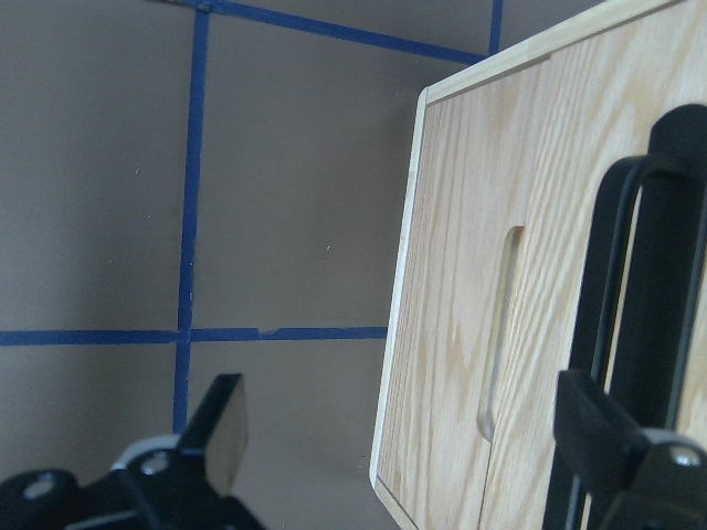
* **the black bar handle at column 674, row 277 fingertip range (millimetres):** 103
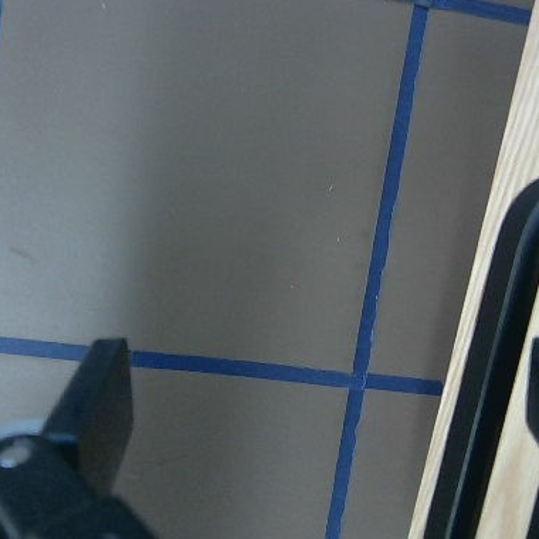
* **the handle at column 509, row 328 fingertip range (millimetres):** 43
